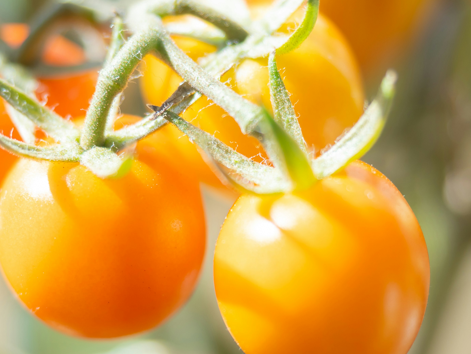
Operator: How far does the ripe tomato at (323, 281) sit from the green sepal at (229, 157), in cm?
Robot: 1.9
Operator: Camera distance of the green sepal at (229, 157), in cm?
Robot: 9.9
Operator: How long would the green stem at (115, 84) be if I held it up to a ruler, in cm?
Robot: 1.6
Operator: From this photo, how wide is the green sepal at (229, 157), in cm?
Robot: 0.3
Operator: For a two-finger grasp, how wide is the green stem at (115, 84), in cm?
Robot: 0.3
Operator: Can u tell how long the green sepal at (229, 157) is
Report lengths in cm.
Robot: 1.9
